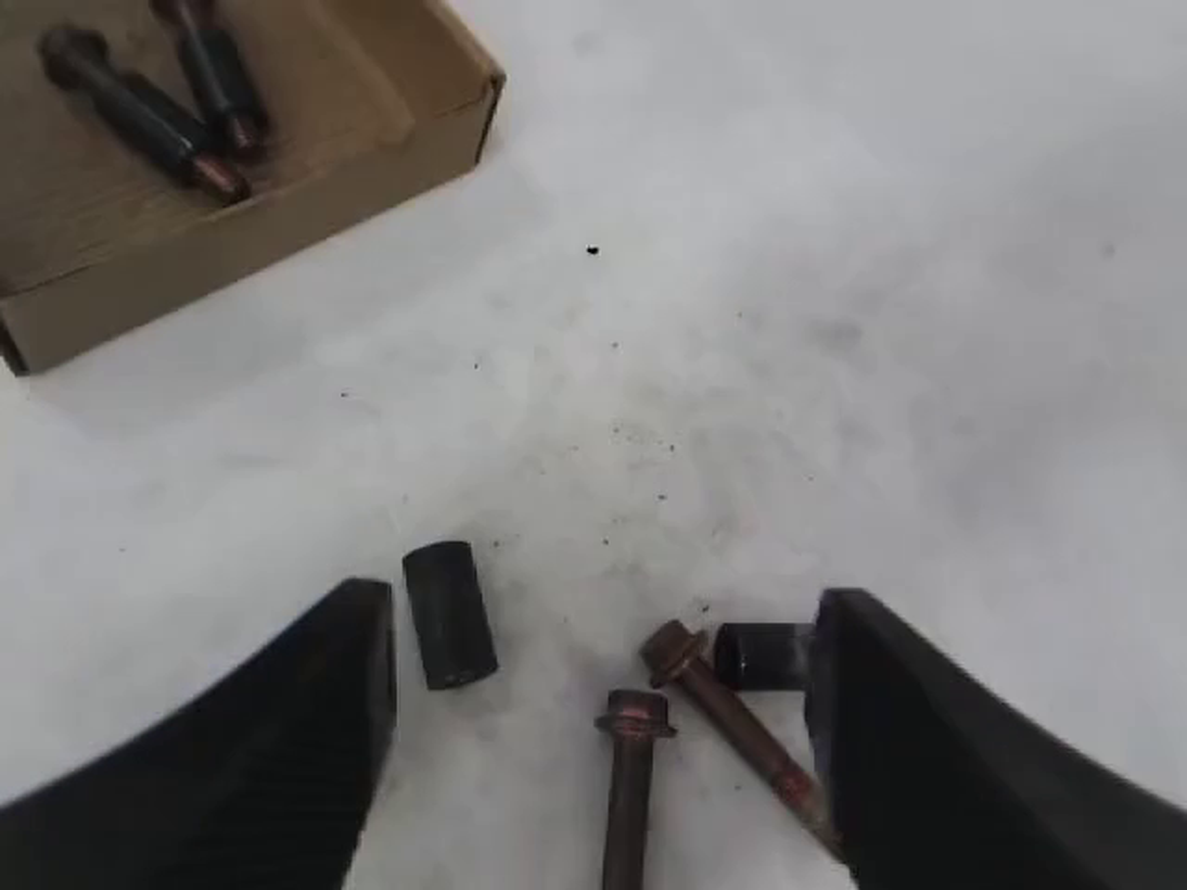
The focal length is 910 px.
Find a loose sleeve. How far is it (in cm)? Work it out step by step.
Position in the image: (449, 614)
Endpoints: (435, 544), (463, 684)
Span in pixels = √((463 - 435)² + (684 - 544)²) = 143 px
Physical span ≈ 3.5 cm
Depth = focal length × physical span / span in pixels = 910 × 3.5 / 143 = 22.3 cm
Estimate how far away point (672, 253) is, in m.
0.31
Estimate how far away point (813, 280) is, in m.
0.32
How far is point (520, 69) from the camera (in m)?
0.34
